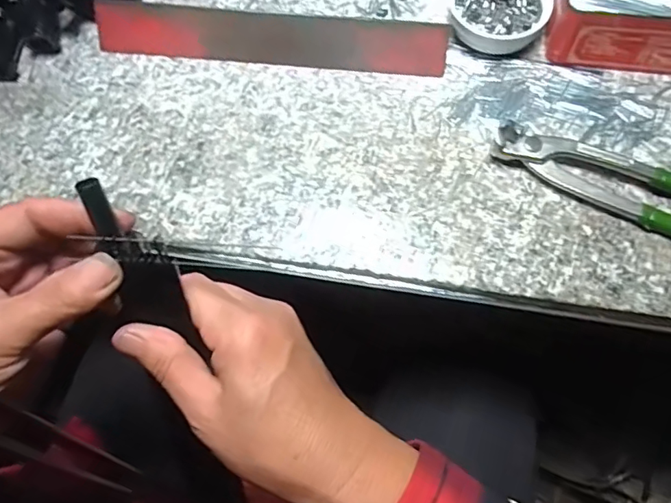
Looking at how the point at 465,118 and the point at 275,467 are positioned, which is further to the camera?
the point at 465,118

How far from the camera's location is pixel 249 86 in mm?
392

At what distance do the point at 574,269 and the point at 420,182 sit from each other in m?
0.113

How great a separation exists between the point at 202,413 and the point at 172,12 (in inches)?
12.27

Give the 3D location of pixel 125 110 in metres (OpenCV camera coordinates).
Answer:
(-0.153, -0.102, 0.392)

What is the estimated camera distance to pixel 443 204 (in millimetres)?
347

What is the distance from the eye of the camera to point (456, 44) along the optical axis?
39.9cm

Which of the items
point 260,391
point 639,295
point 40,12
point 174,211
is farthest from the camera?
point 40,12

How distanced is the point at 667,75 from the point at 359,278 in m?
0.270

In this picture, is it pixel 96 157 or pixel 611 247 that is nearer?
pixel 611 247

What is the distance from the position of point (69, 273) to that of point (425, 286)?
197mm

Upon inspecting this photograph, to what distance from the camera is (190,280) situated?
248mm

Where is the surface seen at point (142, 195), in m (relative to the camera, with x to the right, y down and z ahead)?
(-0.130, -0.038, 0.364)

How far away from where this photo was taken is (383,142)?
1.203ft

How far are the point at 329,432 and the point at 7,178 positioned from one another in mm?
295

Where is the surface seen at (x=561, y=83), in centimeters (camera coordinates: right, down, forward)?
(16.4, -12.2, 37.6)

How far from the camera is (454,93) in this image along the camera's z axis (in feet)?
1.243

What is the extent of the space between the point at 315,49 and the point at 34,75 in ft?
0.693

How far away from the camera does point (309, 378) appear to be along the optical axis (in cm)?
24.0

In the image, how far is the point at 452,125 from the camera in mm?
368

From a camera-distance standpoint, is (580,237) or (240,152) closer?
(580,237)

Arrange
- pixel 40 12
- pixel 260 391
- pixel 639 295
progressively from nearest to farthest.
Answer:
pixel 260 391, pixel 639 295, pixel 40 12

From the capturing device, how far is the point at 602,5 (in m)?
0.345
